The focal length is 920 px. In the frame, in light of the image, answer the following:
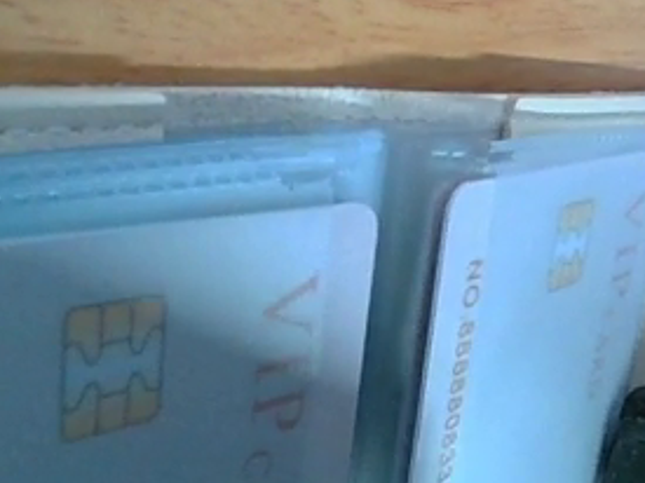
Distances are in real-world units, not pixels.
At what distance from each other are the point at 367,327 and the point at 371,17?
1.28 inches

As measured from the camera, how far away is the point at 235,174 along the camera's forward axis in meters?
0.081

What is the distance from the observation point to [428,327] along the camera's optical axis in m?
0.099

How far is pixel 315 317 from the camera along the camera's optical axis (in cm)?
8.7

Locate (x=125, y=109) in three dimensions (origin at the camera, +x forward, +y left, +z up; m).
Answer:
(0.080, 0.017, 0.011)

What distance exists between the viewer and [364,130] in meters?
0.094

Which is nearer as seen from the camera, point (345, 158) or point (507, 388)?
point (345, 158)

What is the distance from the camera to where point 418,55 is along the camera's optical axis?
4.01 inches

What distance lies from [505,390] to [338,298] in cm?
3.5

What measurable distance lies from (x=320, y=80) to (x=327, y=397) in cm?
3.2

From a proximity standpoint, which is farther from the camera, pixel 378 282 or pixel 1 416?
pixel 378 282

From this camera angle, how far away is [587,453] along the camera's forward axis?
0.444 feet

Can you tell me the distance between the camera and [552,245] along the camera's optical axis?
111mm

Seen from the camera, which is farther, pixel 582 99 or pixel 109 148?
pixel 582 99

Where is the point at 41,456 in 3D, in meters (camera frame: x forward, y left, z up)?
(0.072, 0.021, -0.016)

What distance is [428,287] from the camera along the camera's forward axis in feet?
0.322

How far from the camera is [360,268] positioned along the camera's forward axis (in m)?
0.089

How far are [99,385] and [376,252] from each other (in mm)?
34

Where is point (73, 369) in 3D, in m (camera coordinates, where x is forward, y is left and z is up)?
(0.072, 0.019, -0.010)

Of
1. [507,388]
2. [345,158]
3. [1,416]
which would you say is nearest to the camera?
[1,416]

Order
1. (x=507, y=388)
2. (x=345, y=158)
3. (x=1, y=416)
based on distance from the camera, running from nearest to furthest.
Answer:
(x=1, y=416) → (x=345, y=158) → (x=507, y=388)

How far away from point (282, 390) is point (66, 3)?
0.127 feet
